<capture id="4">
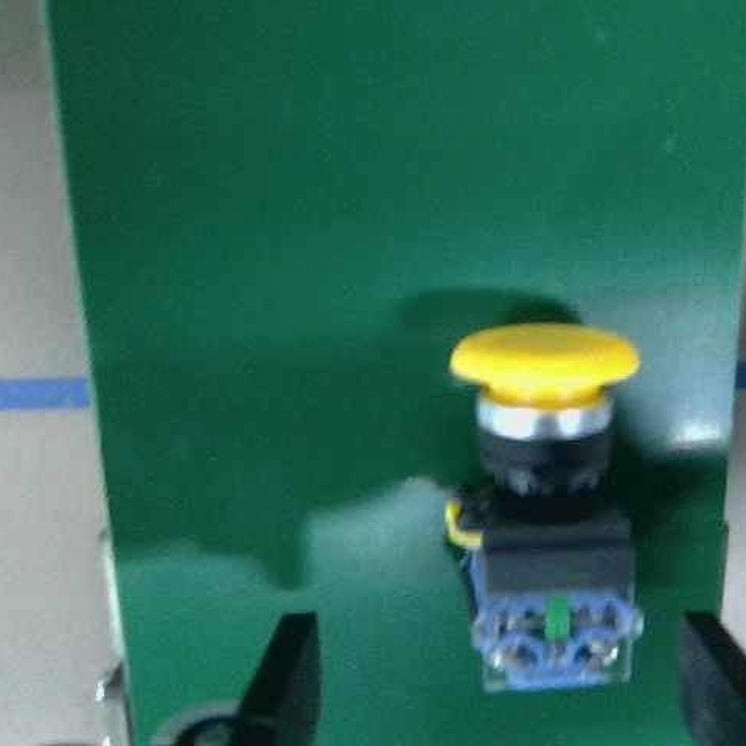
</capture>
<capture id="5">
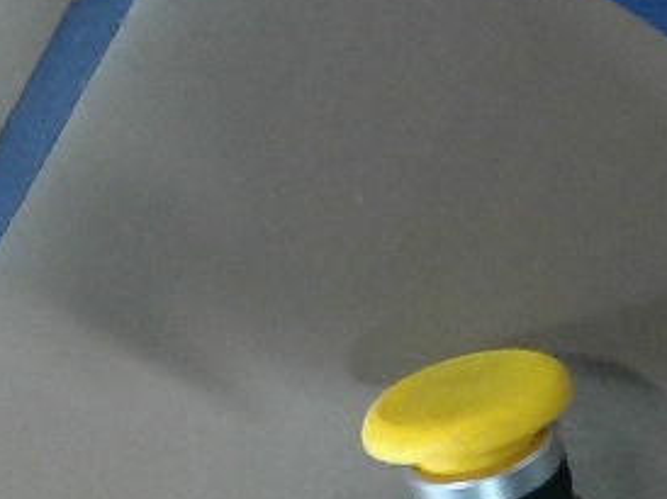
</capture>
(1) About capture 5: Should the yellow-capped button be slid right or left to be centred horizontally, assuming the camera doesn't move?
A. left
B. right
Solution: A
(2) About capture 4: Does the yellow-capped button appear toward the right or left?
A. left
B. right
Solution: B
